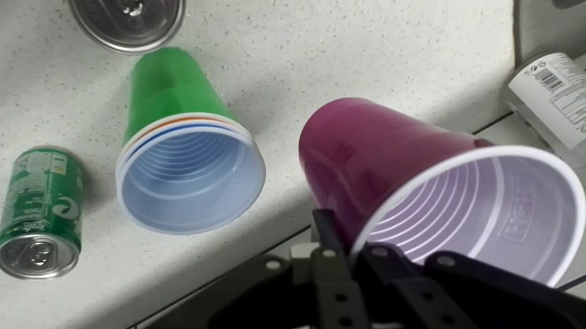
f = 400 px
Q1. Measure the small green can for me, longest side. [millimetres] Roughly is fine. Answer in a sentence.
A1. Tip to tip, the small green can measures about 112 millimetres.

